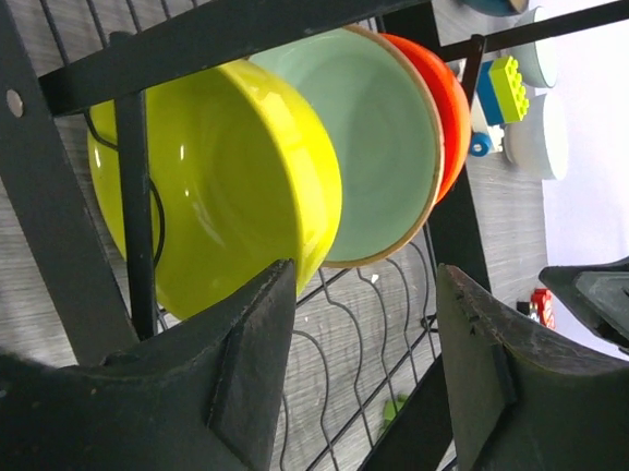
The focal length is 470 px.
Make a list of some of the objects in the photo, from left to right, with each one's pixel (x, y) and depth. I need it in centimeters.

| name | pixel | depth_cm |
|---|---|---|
| yellow bowl | [245, 174] | 19.4 |
| pale green bowl | [380, 119] | 24.5 |
| green object | [391, 408] | 36.6 |
| orange bowl | [450, 99] | 25.1 |
| green object | [510, 93] | 49.7 |
| white cup | [536, 60] | 62.2 |
| white cup | [537, 145] | 60.6 |

